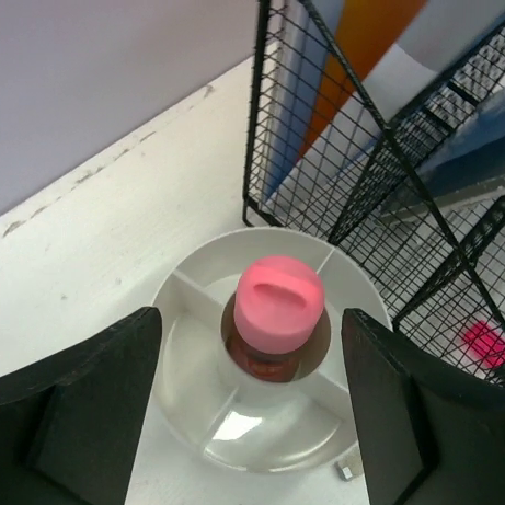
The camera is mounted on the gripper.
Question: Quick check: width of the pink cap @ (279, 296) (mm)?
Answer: Somewhere near 39 millimeters.

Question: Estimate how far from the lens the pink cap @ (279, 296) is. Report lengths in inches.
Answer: Around 7.5 inches.

